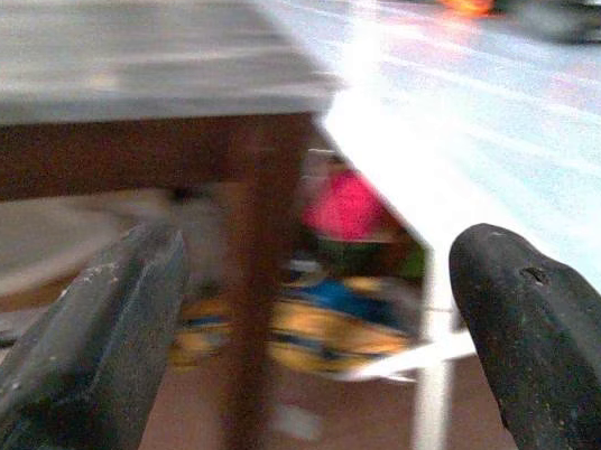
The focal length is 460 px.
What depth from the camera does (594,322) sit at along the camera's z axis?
0.215ft

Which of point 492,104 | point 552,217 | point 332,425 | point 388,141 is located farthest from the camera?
point 332,425

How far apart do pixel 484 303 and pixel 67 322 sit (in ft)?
0.236

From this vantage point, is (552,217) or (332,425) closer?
(552,217)

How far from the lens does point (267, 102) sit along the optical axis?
0.316m

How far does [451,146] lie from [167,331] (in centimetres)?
24.4

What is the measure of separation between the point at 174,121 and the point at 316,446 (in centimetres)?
73.1

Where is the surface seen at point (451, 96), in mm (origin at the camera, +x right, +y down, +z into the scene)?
(121, -104, 364)

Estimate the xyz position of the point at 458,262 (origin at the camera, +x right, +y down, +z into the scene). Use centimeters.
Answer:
(3.4, 0.8, 9.9)

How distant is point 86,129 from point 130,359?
0.269m

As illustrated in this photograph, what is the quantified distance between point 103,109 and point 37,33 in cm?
14.6

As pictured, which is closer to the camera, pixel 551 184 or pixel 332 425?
pixel 551 184

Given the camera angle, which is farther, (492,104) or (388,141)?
(492,104)

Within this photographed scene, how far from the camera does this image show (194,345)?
0.888 meters

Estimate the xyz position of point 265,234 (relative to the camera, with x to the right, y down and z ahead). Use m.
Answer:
(-0.033, 0.008, 0.416)

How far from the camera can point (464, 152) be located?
0.282 m

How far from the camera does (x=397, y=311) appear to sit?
0.822 m

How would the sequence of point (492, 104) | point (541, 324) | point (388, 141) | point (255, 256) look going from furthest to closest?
point (255, 256) > point (492, 104) > point (388, 141) > point (541, 324)

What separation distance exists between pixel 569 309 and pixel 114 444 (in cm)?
7.0

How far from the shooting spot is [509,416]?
78 mm

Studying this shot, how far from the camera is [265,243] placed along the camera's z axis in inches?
16.67

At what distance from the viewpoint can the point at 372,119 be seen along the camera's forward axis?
1.027 feet

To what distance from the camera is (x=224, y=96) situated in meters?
0.300
